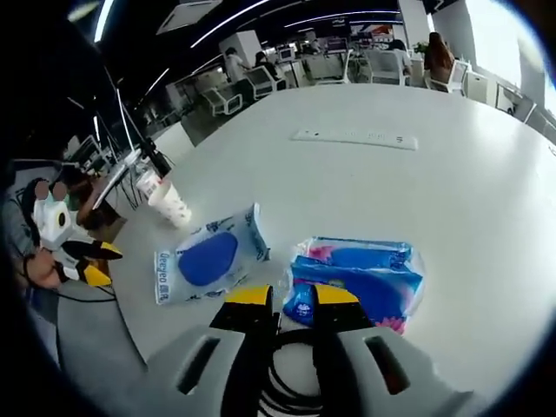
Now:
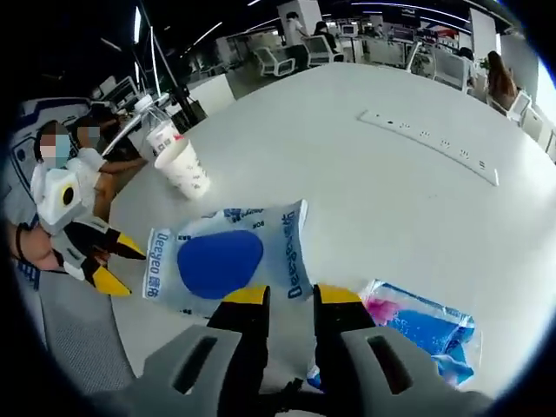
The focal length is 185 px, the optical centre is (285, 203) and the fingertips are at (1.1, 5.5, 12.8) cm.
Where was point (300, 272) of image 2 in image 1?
[262, 245]
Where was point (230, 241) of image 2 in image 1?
[213, 243]
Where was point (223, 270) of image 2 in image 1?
[213, 262]
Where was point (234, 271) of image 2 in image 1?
[220, 260]
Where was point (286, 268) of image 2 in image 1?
[253, 247]
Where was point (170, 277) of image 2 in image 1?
[176, 282]
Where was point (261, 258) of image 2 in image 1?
[237, 246]
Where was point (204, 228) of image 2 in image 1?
[194, 241]
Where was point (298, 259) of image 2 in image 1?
[259, 238]
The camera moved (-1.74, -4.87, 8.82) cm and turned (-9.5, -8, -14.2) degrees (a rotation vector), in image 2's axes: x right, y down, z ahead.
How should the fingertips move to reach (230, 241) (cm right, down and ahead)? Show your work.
Match in image 1: (213, 243)
Lens distortion: small
Corrected for the turn = (213, 243) rotated by (9.5, 8, 14.2) degrees = (239, 196)
Parallax in y = 196 - 241 = -45 px
Pixels from centre = 196 - 203 = -7 px
Depth = (focal length × move down - pixels from centre × move ahead) / parallax = (185 × (-4.87) - (-7) × 8.82) / (-45) = (-900.95 - (-61.74)) / (-45) = -839.21 / (-45) = 18.6 cm
Right of the camera ≈ -5.8 cm
Down from the camera ≈ 4.0 cm
From the fingertips = (right, down, depth) - fingertips = (-5.8, 4.0, 18.6) - (1.1, 5.5, 12.8) = (-6.9, -1.5, 5.8) cm
Between the fingers? no
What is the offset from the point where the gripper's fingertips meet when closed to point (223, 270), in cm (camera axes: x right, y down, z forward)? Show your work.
Match in image 1: (213, 262)
Lens distortion: small
Corrected for the turn = (213, 262) rotated by (9.5, 8, 14.2) degrees = (235, 213)
Parallax in y = 213 - 270 = -57 px
Pixels from centre = 213 - 203 = 10 px
Depth = (focal length × move down - pixels from centre × move ahead) / parallax = (185 × (-4.87) - 10 × 8.82) / (-57) = (-900.95 - 88.2) / (-57) = -989.15 / (-57) = 17.4 cm
Right of the camera ≈ -6.4 cm
Down from the camera ≈ 7.0 cm
From the fingertips = (right, down, depth) - fingertips = (-6.4, 7.0, 17.4) - (1.1, 5.5, 12.8) = (-7.5, 1.5, 4.6) cm
Between the fingers? no
